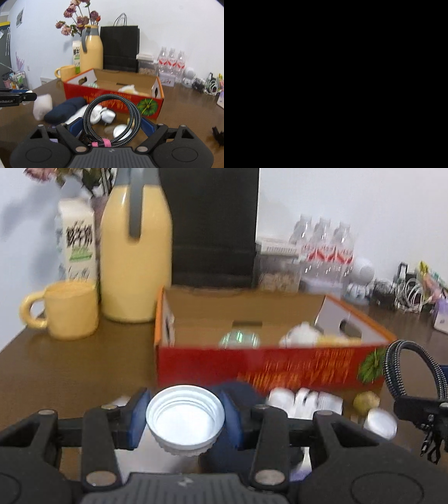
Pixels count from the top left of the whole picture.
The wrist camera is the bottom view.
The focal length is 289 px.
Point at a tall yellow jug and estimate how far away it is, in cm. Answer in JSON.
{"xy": [136, 246], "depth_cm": 47.8}
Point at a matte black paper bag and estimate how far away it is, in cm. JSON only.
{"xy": [213, 220], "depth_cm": 60.9}
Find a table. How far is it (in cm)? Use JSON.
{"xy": [41, 371], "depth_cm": 35.8}
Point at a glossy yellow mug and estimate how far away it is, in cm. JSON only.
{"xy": [69, 310], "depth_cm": 43.7}
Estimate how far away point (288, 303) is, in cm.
52.2
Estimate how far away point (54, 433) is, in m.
0.087
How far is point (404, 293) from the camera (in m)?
0.706
